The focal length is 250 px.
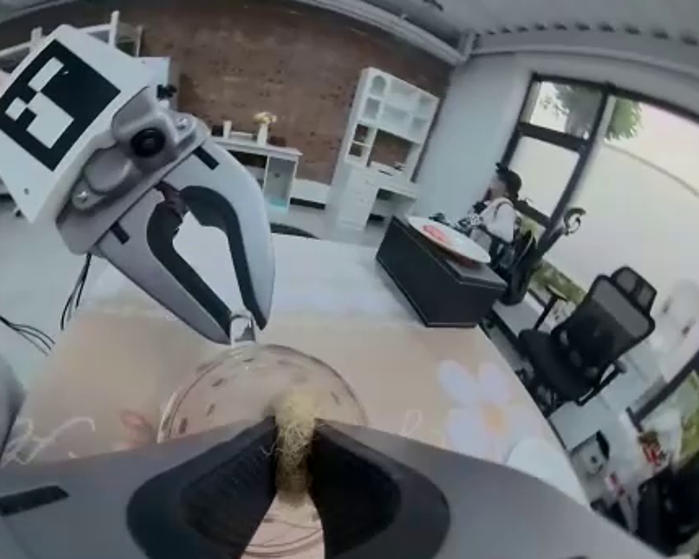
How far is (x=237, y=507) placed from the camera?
0.06m

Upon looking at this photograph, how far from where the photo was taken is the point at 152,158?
0.306 ft

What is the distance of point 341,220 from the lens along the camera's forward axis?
113.58 inches

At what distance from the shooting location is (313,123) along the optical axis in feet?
8.70

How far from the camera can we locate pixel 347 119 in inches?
108.33

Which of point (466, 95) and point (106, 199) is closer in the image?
point (106, 199)

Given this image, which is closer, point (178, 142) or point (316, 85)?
point (178, 142)

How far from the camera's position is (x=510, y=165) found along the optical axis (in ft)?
8.22

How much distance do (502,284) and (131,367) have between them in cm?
49.0

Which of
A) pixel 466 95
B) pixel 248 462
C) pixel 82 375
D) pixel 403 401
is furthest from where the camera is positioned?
pixel 466 95

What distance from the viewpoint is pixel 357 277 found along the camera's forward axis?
0.43m

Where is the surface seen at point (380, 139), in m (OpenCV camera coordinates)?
(0.435, -1.753, 2.951)

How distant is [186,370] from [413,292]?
0.34 meters

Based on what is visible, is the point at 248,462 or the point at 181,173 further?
the point at 181,173

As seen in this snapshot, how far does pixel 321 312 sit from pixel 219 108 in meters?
3.03

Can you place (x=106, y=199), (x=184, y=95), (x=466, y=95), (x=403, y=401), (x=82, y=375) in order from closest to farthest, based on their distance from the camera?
(x=106, y=199) < (x=82, y=375) < (x=403, y=401) < (x=184, y=95) < (x=466, y=95)

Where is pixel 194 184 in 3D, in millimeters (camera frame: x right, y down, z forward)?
(-83, -55, 115)

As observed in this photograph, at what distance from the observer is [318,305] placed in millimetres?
327

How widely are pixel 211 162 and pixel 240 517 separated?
16.9 cm

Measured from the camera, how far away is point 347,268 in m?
0.45

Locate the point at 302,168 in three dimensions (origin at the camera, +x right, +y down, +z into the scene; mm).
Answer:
(-549, -1394, 2919)

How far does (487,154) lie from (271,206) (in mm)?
2498

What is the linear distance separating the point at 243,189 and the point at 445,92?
154.08 inches
